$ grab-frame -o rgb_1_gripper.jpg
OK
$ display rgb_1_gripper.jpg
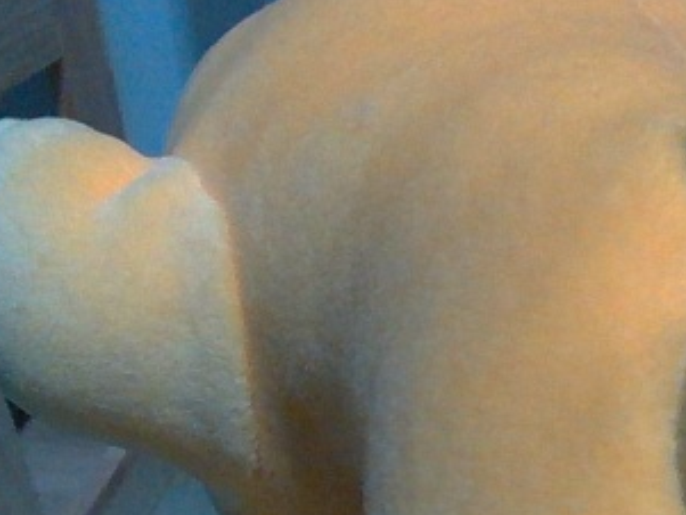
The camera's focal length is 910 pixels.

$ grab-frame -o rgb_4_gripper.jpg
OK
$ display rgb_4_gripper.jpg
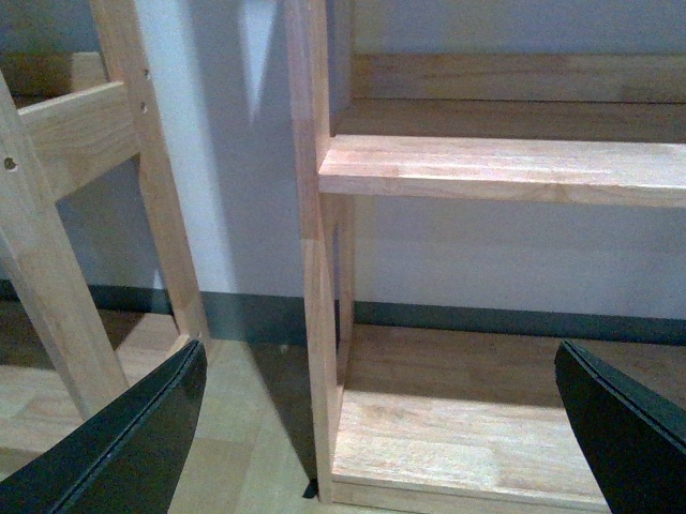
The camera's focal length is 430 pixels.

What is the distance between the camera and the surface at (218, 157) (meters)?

0.643

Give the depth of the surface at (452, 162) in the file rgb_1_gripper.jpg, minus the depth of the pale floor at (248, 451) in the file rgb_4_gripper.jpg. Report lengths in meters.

-0.571

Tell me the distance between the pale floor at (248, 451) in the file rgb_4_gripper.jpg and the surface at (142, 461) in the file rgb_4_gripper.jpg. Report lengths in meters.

0.643

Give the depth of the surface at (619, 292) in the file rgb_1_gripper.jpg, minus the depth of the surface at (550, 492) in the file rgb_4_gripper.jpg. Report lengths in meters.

-0.457

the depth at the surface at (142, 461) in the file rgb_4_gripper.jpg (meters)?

0.073

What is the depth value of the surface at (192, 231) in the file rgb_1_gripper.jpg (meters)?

0.114

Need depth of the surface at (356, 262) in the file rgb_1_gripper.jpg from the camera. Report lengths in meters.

0.088

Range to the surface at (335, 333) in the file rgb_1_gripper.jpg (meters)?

0.091

